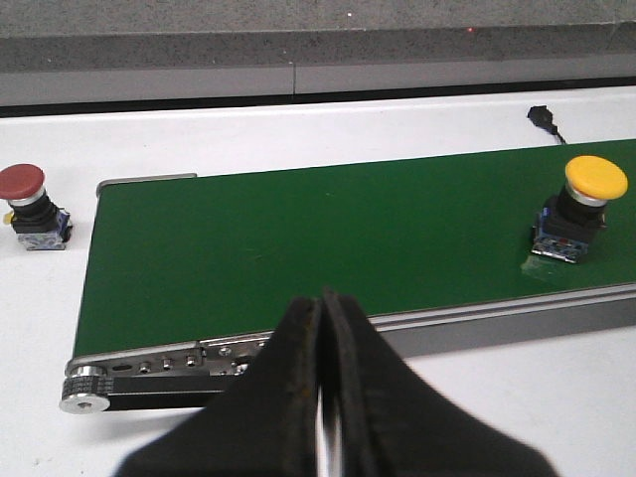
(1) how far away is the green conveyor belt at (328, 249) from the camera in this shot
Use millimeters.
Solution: 362 millimeters
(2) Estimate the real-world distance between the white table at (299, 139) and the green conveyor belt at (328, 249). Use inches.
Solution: 8.6 inches
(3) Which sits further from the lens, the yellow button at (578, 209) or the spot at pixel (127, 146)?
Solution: the spot at pixel (127, 146)
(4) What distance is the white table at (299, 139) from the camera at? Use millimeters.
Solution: 548 millimeters
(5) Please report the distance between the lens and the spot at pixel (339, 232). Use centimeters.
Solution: 37.4 centimeters
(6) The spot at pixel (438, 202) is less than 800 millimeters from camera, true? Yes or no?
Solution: yes
